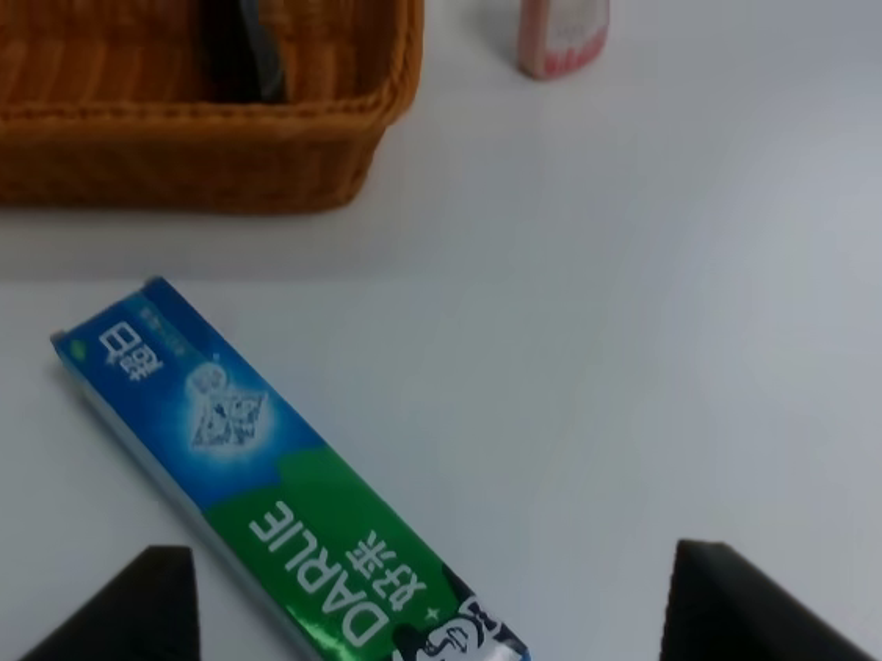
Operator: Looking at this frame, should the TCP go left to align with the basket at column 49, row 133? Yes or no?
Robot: Yes.
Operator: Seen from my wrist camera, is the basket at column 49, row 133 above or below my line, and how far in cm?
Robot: 1.4 cm up.
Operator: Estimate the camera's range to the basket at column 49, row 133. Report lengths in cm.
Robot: 42.5 cm.
